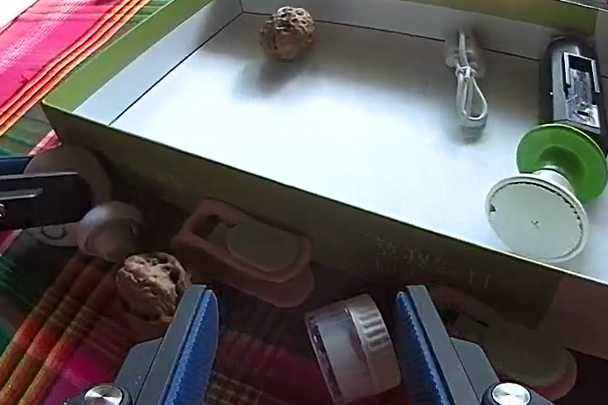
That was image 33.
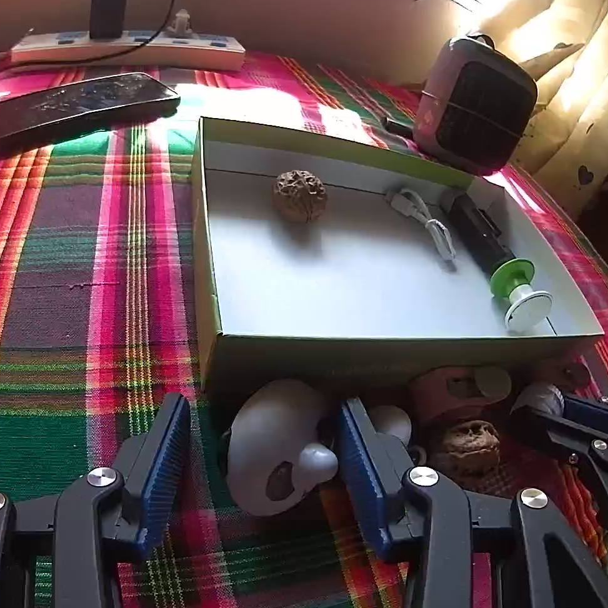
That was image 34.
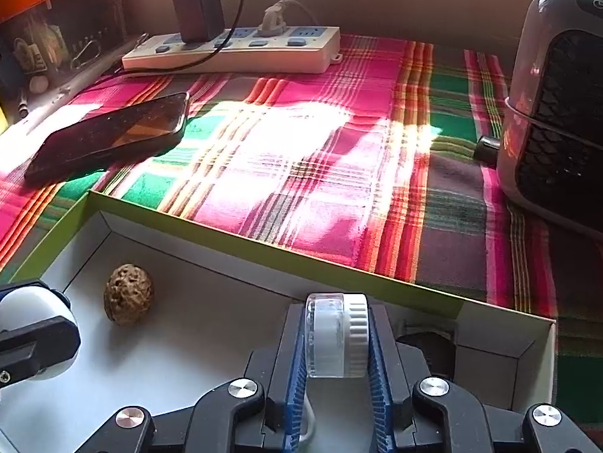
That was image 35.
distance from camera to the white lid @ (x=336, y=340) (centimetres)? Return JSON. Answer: {"value_cm": 10.5}
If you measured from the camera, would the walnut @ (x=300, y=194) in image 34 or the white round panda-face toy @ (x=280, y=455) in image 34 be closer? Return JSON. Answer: {"value": "white round panda-face toy"}
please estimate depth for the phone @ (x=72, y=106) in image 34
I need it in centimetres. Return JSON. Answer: {"value_cm": 22.5}
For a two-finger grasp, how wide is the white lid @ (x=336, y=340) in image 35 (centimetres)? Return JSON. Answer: {"value_cm": 1.9}
